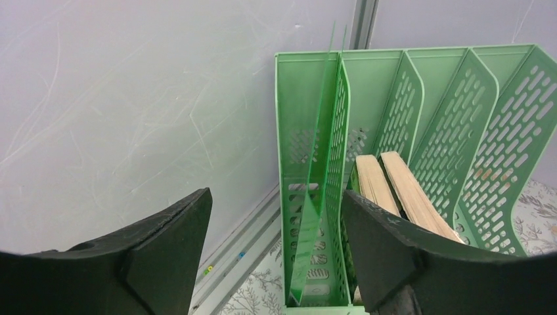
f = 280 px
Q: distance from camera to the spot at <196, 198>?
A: 12.6 centimetres.
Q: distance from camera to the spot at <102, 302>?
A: 6.1 centimetres.
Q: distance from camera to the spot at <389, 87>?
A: 38.8 centimetres.
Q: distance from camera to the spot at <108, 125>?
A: 25.1 centimetres.
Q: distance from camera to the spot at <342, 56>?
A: 35.0 centimetres.
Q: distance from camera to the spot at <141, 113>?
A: 27.2 centimetres.
